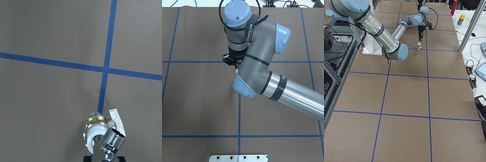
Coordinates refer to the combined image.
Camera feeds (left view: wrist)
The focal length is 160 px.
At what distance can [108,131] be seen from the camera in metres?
0.157

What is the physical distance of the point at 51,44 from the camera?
0.286m

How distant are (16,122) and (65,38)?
0.180 meters

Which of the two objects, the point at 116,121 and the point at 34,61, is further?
the point at 34,61

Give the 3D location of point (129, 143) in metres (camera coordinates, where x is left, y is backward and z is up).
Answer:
(-0.091, -0.285, -0.116)

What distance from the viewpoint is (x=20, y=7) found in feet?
0.940

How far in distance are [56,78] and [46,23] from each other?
0.101 m

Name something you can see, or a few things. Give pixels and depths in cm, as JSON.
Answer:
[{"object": "valve", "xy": [95, 133], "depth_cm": 19.6}]

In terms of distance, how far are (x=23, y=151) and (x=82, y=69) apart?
7.51 inches

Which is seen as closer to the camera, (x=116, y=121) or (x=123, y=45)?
(x=116, y=121)

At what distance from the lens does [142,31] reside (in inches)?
10.79

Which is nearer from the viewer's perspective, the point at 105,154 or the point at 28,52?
the point at 105,154

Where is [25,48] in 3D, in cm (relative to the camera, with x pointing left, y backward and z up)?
(10.0, -29.0, 5.9)

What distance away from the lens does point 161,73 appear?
0.275 meters

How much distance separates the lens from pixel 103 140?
0.156m

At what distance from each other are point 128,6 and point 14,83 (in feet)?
0.820

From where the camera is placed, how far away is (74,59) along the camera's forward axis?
11.21 inches

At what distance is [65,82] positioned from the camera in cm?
28.8
